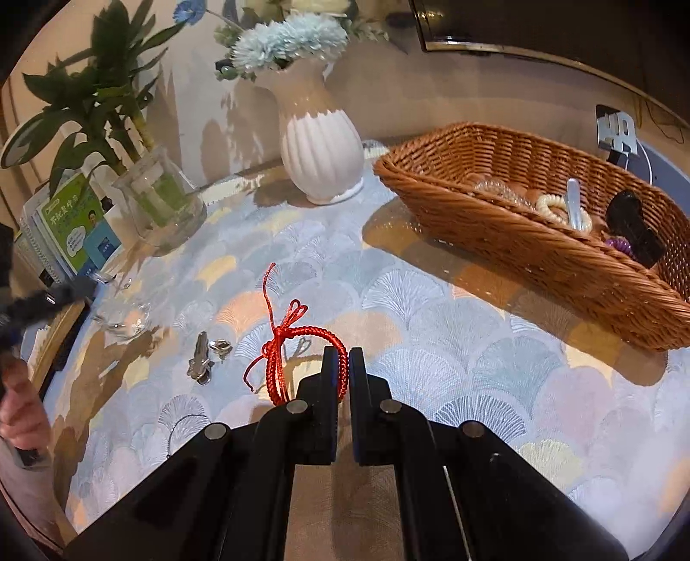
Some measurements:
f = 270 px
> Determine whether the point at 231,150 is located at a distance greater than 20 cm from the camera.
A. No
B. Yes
B
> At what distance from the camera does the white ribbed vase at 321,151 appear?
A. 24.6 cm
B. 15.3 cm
A
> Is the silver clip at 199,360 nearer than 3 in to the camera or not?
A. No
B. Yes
A
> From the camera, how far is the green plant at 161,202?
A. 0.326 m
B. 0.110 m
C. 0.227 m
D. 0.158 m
A
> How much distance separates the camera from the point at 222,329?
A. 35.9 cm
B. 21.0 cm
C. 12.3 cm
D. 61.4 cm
B
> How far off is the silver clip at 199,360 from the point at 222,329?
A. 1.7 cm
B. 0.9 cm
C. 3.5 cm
C
